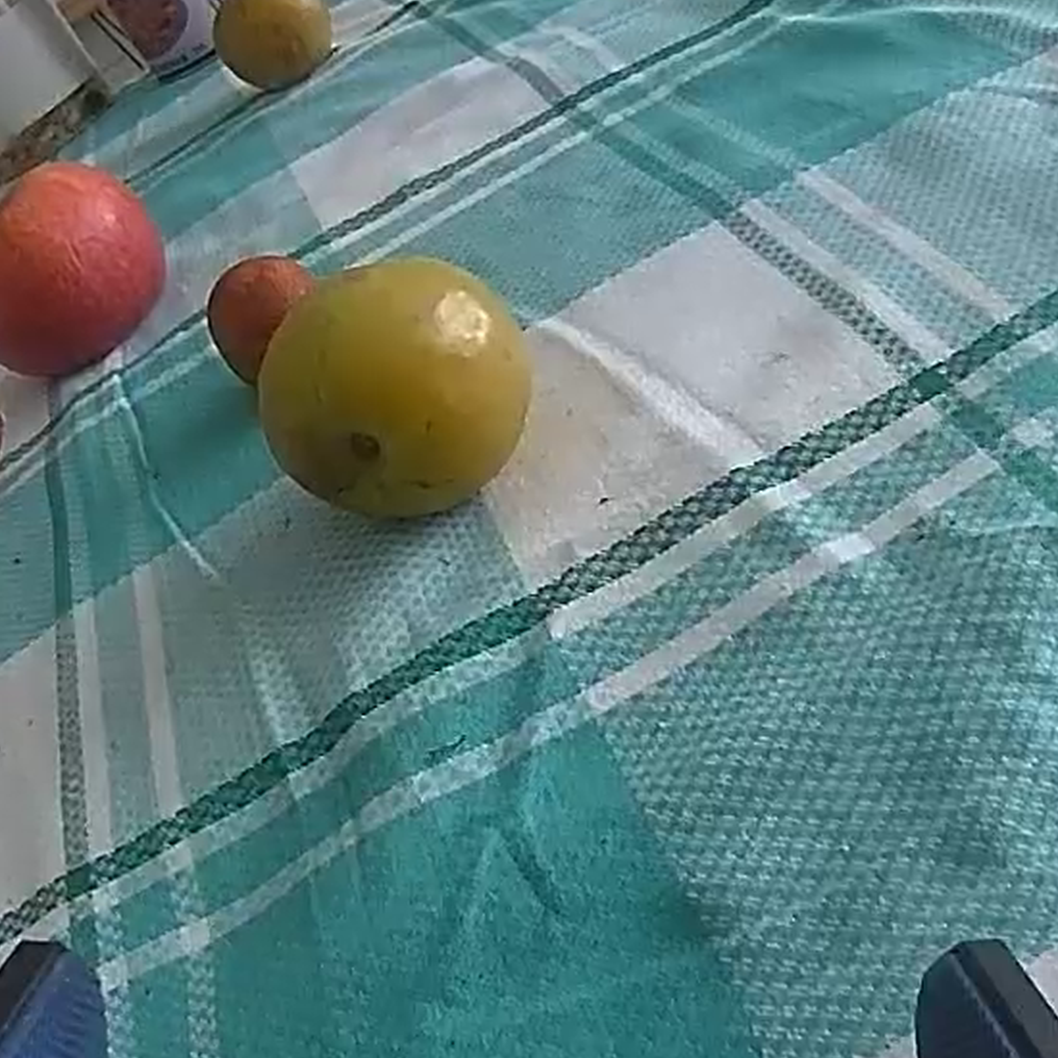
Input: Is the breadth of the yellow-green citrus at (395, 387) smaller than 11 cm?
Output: yes
